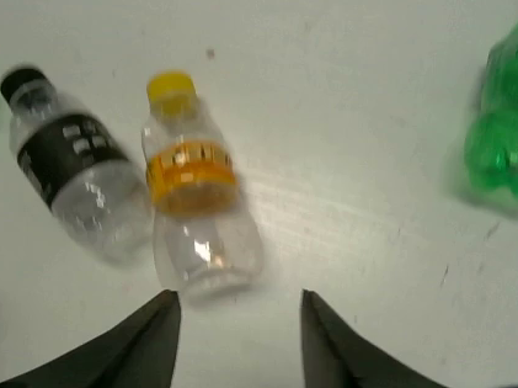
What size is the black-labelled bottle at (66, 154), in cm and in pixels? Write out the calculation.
True size ≈ 14.0 cm
Edges: (6, 76), (136, 245)
Apparent size = √((136 - 6)² + (245 - 76)²) = 213 px
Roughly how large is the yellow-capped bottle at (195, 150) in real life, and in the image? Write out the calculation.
True size ≈ 14.4 cm
Edges: (186, 74), (213, 289)
Apparent size = √((213 - 186)² + (289 - 74)²) = 217 px
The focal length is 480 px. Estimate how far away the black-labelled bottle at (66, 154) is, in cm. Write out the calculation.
Distance = focal length × true size / apparent size = 480 × 14.0 / 213 = 31.5 cm
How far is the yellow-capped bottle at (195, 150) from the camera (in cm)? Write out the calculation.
Distance = focal length × true size / apparent size = 480 × 14.4 / 217 = 31.9 cm
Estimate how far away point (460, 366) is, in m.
0.310
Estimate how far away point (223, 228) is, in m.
0.325
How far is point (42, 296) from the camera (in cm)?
34.2
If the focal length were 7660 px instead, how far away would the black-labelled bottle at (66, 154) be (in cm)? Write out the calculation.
Distance = focal length × true size / apparent size = 7660 × 14.0 / 213 = 503.5 cm
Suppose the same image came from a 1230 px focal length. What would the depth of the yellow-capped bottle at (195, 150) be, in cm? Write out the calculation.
Distance = focal length × true size / apparent size = 1230 × 14.4 / 217 = 81.6 cm
